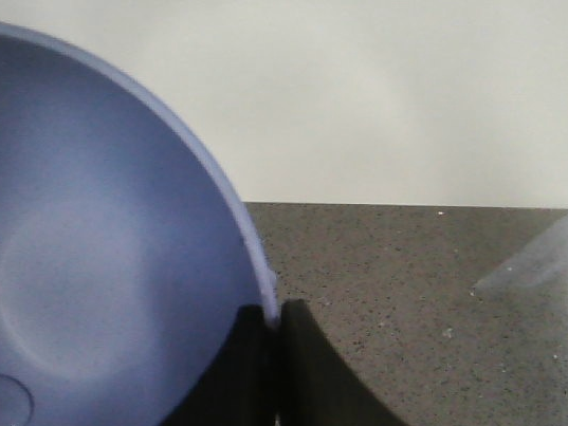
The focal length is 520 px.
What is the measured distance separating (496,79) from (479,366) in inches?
9.74

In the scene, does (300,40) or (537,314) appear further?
(537,314)

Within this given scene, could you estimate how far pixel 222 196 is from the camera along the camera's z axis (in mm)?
154

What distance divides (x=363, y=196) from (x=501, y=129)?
142 mm

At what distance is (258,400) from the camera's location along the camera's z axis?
83 mm

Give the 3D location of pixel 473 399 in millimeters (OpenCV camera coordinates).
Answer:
(161, 158, 449)

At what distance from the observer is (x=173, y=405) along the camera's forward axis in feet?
0.512

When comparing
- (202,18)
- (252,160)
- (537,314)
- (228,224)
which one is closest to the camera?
(228,224)

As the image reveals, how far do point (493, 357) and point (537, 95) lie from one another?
9.15 inches

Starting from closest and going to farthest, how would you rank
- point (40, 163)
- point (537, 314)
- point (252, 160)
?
point (40, 163) → point (252, 160) → point (537, 314)

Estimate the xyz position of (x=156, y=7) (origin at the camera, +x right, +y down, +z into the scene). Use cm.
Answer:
(-7.9, -12.7, 31.8)

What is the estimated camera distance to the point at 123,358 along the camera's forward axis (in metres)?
0.186

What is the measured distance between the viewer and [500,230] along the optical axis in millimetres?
569

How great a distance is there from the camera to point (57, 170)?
0.607 ft

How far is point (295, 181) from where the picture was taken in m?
0.495

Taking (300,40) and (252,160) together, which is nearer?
(300,40)

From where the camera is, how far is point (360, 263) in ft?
1.625

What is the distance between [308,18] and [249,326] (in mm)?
278

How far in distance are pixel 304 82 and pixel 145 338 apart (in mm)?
254

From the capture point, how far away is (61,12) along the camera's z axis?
0.309 meters

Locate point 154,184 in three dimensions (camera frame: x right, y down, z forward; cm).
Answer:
(-4.3, -0.9, 17.0)

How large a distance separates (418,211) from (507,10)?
9.70 inches

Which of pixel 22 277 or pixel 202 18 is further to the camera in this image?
pixel 202 18
